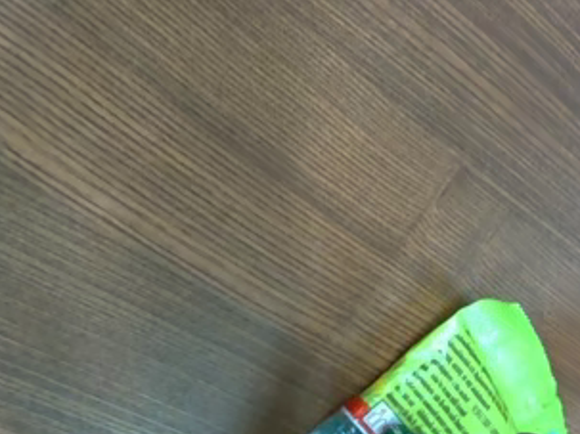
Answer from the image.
**Question:** Is the distance from the camera to the spot at pixel (x=129, y=39) greater than the distance to the spot at pixel (x=431, y=27)? Write 1 for yes and 0 for no.
**Answer:** 0

**Question:** Is the distance from the camera to the spot at pixel (x=395, y=31) greater than the distance to the spot at pixel (x=167, y=21)? Write 1 for yes and 0 for no.
**Answer:** 1

**Question:** Is the distance from the camera to the spot at pixel (x=515, y=60) greater than the distance to the spot at pixel (x=156, y=161)? Write 1 for yes and 0 for no.
**Answer:** 1

**Question:** Now find how far the spot at pixel (x=527, y=226) is from the spot at pixel (x=431, y=27). In centimetres, please. No need to be exact. Number only.
**Answer:** 10

**Question:** Find the distance between the spot at pixel (x=527, y=226) and the camera. In centimetres, please. No need to be exact. Number only.
**Answer:** 30

